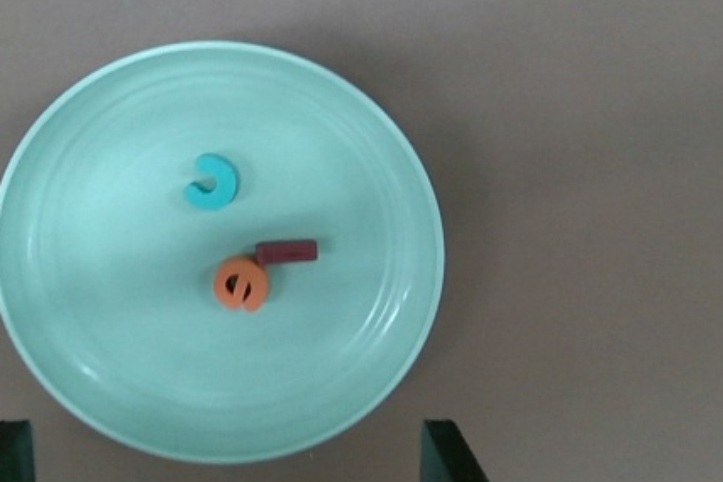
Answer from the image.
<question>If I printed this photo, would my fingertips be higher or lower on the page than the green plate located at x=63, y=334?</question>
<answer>Lower</answer>
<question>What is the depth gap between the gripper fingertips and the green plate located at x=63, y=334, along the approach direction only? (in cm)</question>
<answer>Approx. 13.5 centimetres</answer>
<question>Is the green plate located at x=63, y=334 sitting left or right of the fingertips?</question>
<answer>Left</answer>
